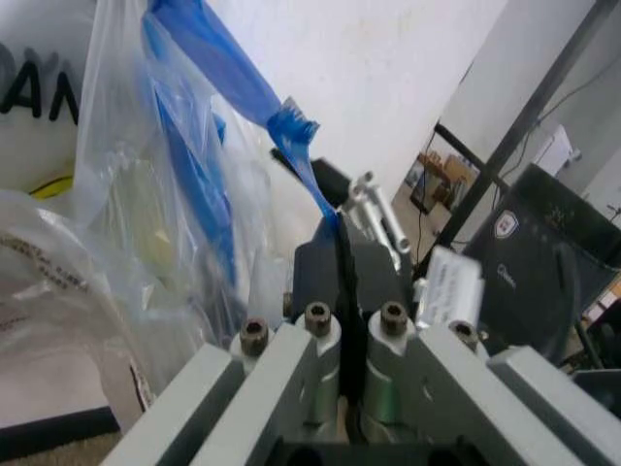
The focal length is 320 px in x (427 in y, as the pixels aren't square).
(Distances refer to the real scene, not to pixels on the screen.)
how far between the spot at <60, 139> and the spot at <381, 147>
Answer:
43.0 centimeters.
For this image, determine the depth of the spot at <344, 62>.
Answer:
40.2 centimeters.
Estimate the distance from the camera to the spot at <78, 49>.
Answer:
22.2 centimeters.
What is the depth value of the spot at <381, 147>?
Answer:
52.8 centimeters.
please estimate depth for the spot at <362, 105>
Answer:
45.6 centimeters.
